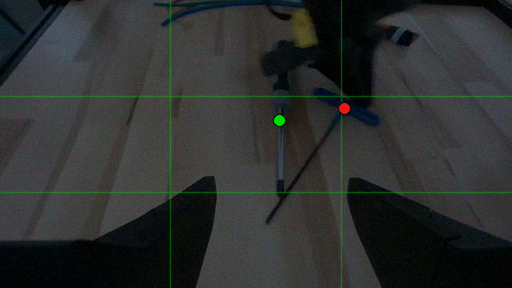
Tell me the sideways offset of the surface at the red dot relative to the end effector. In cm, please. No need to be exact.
8 to the right
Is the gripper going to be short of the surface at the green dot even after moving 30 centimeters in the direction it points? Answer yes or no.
no
